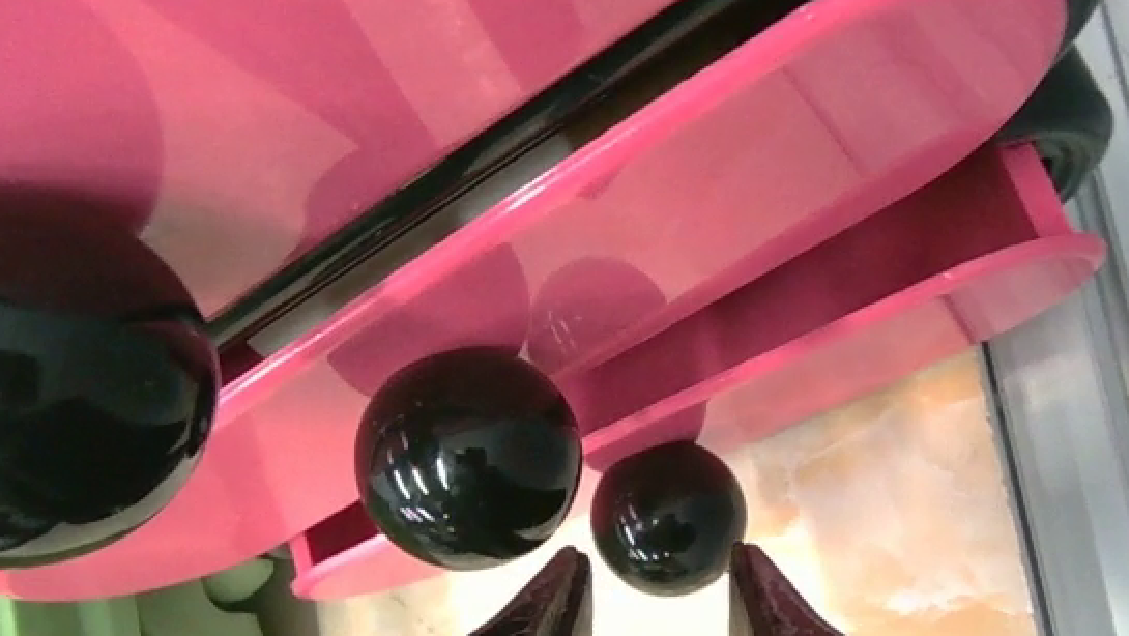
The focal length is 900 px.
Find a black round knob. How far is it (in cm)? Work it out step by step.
Location: (467, 446)
Endpoints: (360, 483), (578, 435)
Size in the image = sqrt((578 - 360)^2 + (483 - 435)^2) = 223 px
Real size: about 2.7 cm
Distance = focal length * real size / size in the image = 900 * 2.7 / 223 = 10.9 cm
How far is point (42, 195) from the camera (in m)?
0.070
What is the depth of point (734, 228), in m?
0.106
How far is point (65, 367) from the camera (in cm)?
6.5
